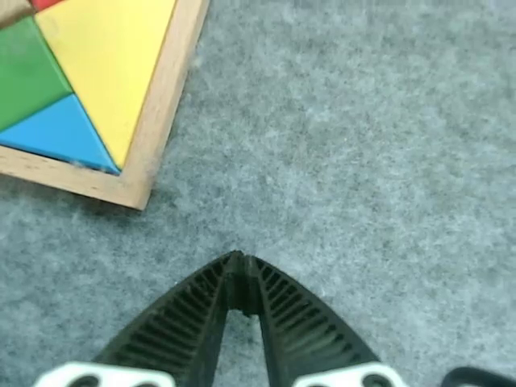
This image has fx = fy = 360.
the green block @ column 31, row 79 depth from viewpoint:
13 cm
